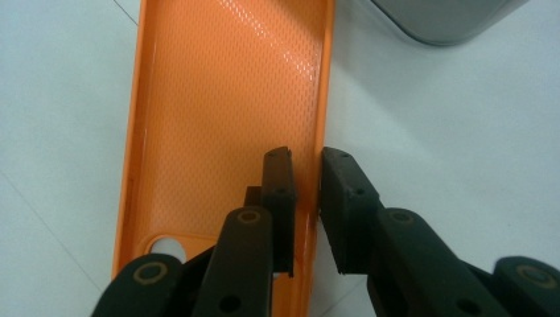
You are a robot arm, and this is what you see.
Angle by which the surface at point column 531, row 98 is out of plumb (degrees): 90
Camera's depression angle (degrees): 83
